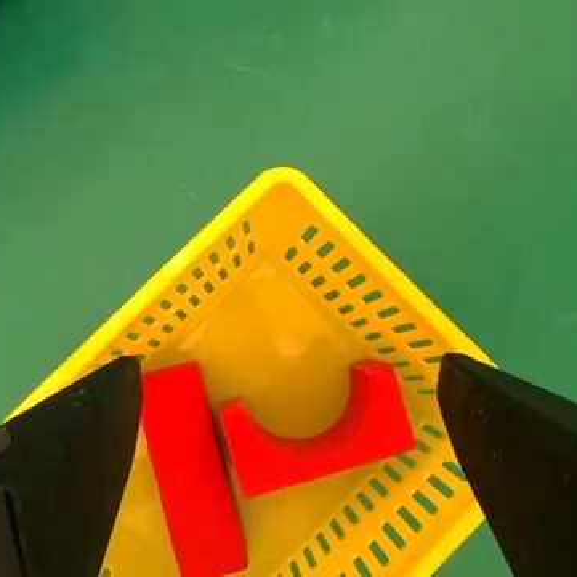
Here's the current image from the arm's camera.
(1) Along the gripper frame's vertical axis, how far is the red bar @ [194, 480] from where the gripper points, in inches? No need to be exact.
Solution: 3 in down
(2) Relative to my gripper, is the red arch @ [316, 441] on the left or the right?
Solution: right
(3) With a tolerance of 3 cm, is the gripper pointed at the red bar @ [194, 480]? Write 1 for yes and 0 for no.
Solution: 0
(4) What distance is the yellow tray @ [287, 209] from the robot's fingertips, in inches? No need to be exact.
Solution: 3 in
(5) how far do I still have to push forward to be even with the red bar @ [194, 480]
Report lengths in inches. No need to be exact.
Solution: 2 in
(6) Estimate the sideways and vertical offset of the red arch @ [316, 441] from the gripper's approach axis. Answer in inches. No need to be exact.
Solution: 1 in to the right, 2 in down
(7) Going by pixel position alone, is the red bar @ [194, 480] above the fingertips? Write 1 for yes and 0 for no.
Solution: 0
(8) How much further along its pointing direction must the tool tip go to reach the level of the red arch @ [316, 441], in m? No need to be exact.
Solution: 0.06 m
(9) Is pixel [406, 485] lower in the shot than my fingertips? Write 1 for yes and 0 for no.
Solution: 1
